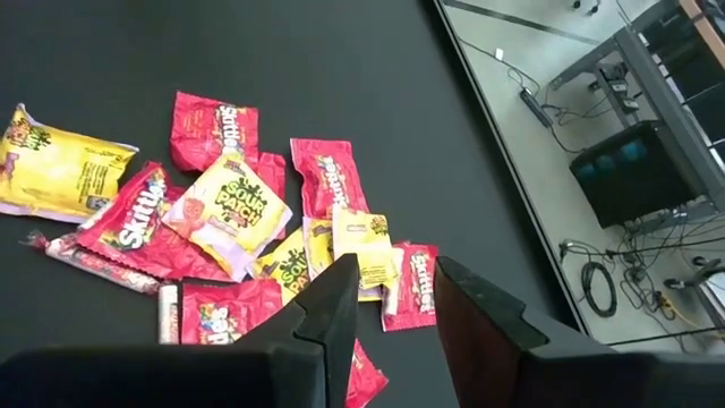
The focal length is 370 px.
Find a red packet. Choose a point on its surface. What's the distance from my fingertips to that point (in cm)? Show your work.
Where the fingertips would meet: at (402, 267), depth ≈ 10.9 cm
Red packet: at (409, 306), depth ≈ 35.5 cm
Forward = object depth − fingertip depth = 35.5 − 10.9 = 24.6 cm
Right of the fingertips ≈ 3.1 cm
Down from the fingertips ≈ 8.0 cm
Distance = √(forward² + right² + down²) = √(24.6² + 3.1² + 8.0²) = 26.1 cm
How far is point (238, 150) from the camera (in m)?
0.33
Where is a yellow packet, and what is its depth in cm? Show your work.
Pixel: (61, 166)
Edge pixels: (41, 216), (74, 132)
Span in pixels = √((74 − 41)² + (216 − 132)²) = 90 px
Real span ≈ 6.3 cm
Distance = focal length × real span ÷ span in pixels = 370 × 6.3 ÷ 90 = 25.9 cm
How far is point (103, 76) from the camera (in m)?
0.30
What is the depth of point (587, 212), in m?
2.19
